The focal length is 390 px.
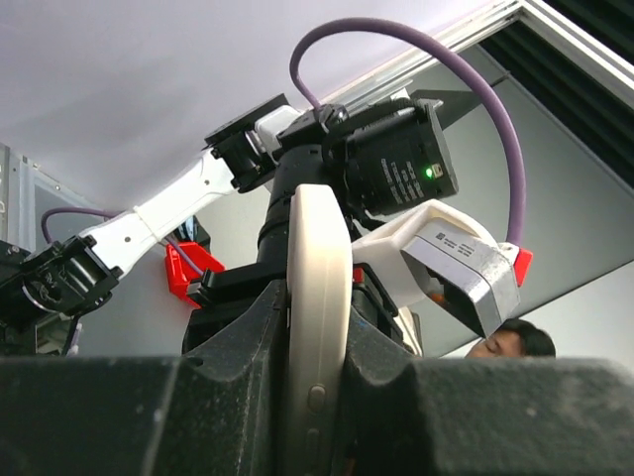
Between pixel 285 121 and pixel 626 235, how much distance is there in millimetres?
2574

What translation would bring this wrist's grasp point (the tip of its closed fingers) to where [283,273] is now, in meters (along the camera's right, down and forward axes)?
(-0.011, -0.003, 0.037)

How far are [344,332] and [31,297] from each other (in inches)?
19.07

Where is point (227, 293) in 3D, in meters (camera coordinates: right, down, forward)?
(-0.043, 0.027, 0.202)

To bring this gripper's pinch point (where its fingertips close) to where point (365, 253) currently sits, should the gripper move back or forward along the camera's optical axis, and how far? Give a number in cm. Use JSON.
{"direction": "forward", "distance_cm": 2.7}

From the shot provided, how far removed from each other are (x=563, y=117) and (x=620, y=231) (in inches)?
33.95

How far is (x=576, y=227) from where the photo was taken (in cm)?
232.9

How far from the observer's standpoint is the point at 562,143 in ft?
8.452

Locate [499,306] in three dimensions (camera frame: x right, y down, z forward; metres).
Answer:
(0.079, 0.027, 0.161)

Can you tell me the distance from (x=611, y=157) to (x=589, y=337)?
113.8 centimetres

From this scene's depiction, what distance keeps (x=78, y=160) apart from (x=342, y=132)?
0.599 metres

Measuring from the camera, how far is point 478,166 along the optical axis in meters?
2.751

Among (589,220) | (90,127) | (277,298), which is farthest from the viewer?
(589,220)

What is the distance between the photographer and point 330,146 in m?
0.264

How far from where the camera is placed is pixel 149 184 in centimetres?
79.5

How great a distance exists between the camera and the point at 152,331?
0.732 m

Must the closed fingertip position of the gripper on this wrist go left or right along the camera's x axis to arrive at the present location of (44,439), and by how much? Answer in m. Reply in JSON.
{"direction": "left", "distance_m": 0.019}

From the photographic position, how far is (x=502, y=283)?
0.153 metres

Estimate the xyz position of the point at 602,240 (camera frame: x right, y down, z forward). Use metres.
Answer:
(1.718, -0.004, 2.246)

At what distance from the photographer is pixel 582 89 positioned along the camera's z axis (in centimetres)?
240.2

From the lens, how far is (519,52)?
274.6 centimetres

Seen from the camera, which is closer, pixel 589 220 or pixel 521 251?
pixel 521 251

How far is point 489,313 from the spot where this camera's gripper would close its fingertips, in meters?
0.078

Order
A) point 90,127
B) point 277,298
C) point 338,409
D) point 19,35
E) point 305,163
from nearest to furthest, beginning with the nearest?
point 338,409 → point 277,298 → point 305,163 → point 19,35 → point 90,127

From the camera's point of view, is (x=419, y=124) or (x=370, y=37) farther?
(x=370, y=37)

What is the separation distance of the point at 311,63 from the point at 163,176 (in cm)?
36.7

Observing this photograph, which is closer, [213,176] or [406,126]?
[406,126]
